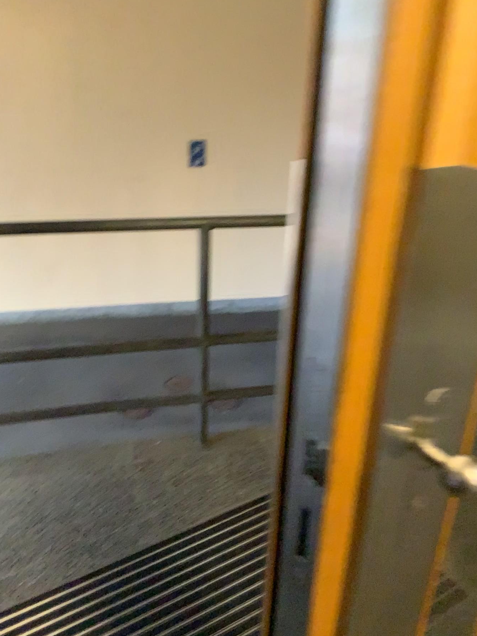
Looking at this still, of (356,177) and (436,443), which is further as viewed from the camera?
(436,443)

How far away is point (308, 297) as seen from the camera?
0.54 metres

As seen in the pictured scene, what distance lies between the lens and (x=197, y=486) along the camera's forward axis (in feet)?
6.79

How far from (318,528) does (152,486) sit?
5.03 ft

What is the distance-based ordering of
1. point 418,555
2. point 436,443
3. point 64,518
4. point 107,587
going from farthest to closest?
point 64,518, point 107,587, point 418,555, point 436,443

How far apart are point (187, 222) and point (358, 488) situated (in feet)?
4.85

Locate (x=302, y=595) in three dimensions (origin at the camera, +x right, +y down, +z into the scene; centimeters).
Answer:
(8, 33, 69)

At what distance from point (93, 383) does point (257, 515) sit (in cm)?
267

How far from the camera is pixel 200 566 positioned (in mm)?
1737

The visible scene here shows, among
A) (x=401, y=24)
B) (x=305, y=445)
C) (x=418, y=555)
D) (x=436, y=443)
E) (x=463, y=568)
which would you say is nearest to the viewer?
(x=401, y=24)

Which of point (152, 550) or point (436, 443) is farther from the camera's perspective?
point (152, 550)

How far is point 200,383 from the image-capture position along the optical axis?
2.20 meters

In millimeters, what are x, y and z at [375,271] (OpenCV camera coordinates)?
(123, -42, 512)

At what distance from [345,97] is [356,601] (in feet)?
1.95

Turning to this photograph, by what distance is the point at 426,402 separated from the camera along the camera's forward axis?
25.4 inches

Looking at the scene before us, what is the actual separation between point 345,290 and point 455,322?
16 cm

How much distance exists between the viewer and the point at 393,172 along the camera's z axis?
473 millimetres

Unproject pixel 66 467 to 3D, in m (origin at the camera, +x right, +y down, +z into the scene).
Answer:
(-0.64, 0.56, 2.12)

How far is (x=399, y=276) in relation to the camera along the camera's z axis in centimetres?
54

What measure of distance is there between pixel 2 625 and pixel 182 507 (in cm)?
64

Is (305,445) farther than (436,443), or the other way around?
(436,443)

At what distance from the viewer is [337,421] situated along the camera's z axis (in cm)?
57

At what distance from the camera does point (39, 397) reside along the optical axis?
4190 millimetres
